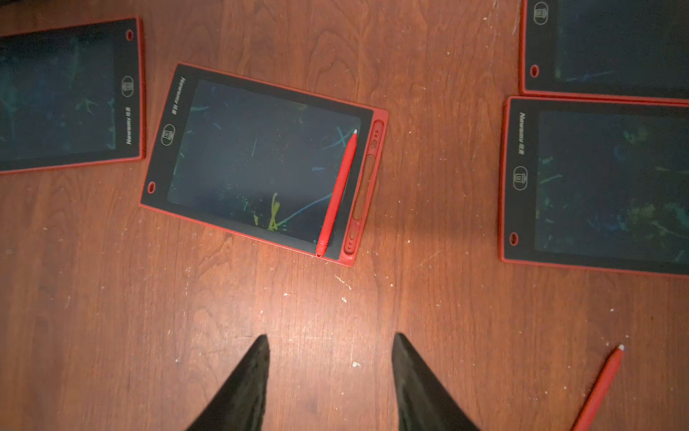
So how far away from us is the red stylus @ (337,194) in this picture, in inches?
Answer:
9.1 inches.
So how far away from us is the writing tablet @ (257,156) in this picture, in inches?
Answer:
9.4 inches.
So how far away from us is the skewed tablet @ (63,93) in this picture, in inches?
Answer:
9.7 inches.
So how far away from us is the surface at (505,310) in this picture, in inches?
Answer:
8.8 inches.
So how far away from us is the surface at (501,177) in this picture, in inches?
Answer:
9.0 inches.
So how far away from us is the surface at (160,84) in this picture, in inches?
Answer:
9.7 inches.
